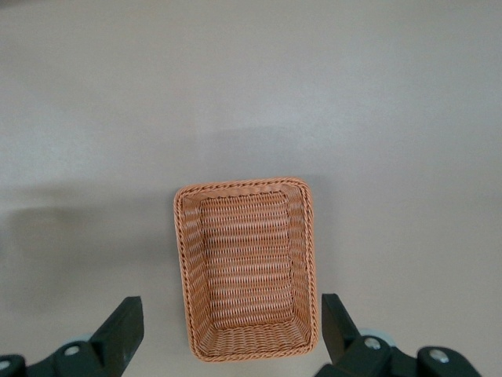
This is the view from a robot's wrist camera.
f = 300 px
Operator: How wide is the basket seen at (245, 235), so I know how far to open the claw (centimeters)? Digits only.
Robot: 24.0
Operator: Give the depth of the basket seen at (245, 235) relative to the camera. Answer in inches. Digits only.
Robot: 23.5
